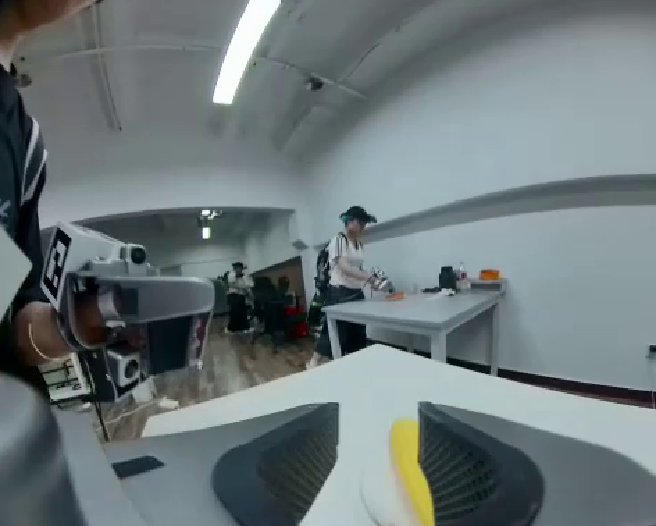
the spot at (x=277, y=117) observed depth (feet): 9
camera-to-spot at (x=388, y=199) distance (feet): 7
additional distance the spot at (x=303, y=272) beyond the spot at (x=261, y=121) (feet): 3
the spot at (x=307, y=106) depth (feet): 8
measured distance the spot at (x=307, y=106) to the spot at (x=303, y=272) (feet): 8
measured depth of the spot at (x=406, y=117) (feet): 6
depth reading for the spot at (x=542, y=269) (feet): 3
